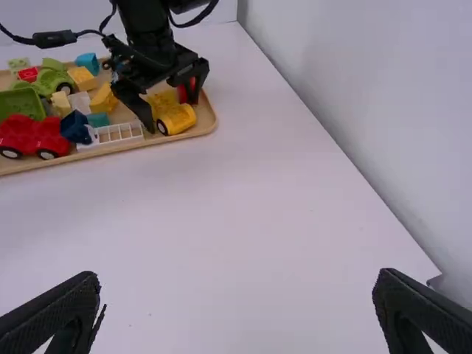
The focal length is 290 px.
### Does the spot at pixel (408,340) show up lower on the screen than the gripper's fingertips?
Yes

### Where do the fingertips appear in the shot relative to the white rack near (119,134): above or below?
Below

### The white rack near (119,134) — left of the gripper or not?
Yes

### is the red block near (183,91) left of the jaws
Yes

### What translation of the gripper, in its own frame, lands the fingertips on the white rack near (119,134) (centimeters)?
Left: 18.2 cm, down: 5.6 cm, forward: 35.6 cm

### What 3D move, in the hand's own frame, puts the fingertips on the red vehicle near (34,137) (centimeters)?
Left: 28.5 cm, down: 4.8 cm, forward: 31.5 cm

